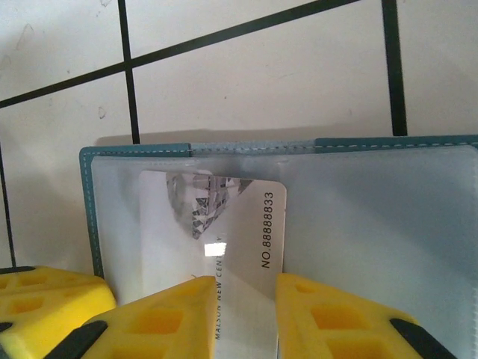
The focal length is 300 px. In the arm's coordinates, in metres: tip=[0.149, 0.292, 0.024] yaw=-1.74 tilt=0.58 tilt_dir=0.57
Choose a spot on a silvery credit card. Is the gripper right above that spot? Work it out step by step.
Silvery credit card: pixel (224, 217)
Spot straight below the gripper: (251, 285)
Gap right in the image ≈ -0.009 m
Gap up in the image ≈ 0.023 m
Image right, in the arm's axes = (cos(yaw), sin(yaw)) = (cos(-1.74), sin(-1.74)) = (-0.168, -0.986)
Image up, in the arm's axes = (-sin(yaw), cos(yaw)) = (0.986, -0.168)
Move = gap right * image right + gap up * image up = -0.009 * (-0.168, -0.986) + 0.023 * (0.986, -0.168) = (0.024, 0.005) m
Goal = tip + move = (0.149, 0.292) + (0.024, 0.005) = (0.173, 0.297) m
Length of the move = sqrt(0.024^2 + 0.005^2) = 0.025 m
Lined up (within 0.02 m)? 0.025 >= 0.02, so no
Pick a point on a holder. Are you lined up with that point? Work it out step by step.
Holder: pixel (134, 153)
Spot straight below the gripper: (251, 285)
Gap right in the image ≈ -0.053 m
Gap up in the image ≈ 0.046 m
Image right, in the arm's axes = (cos(yaw), sin(yaw)) = (cos(-1.74), sin(-1.74)) = (-0.168, -0.986)
Image up, in the arm's axes = (-sin(yaw), cos(yaw)) = (0.986, -0.168)
Move = gap right * image right + gap up * image up = -0.053 * (-0.168, -0.986) + 0.046 * (0.986, -0.168) = (0.054, 0.045) m
Goal = tip + move = (0.149, 0.292) + (0.054, 0.045) = (0.203, 0.337) m
Length of the move = sqrt(0.054^2 + 0.045^2) = 0.070 m
Lined up (within 0.02 m)? 0.070 >= 0.02, so no
